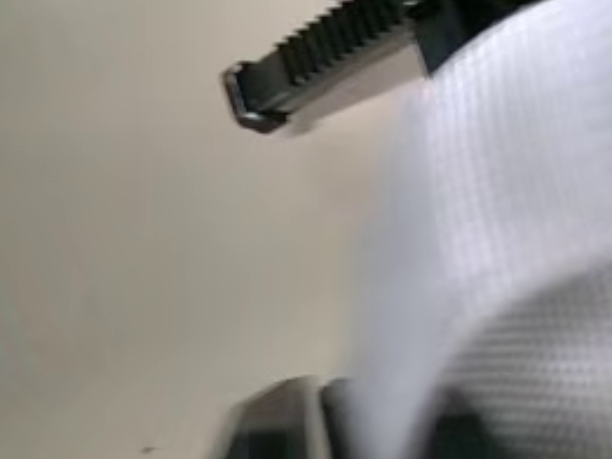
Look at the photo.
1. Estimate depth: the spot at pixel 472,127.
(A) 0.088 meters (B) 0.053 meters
A
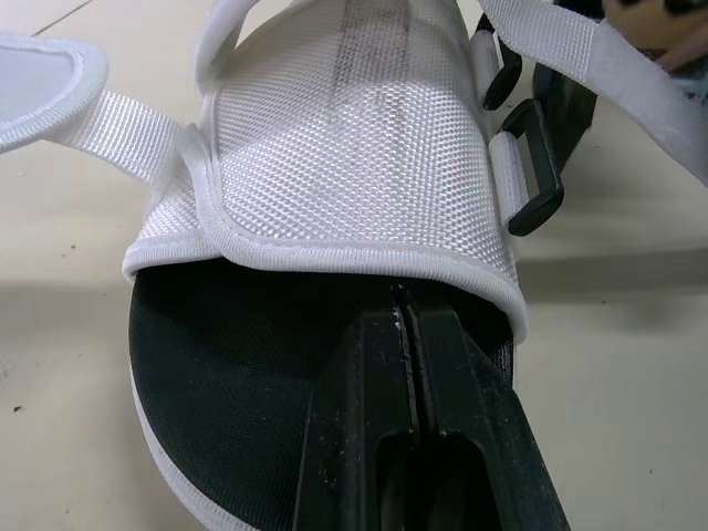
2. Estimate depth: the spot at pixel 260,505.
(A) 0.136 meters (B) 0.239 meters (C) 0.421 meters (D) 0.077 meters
D
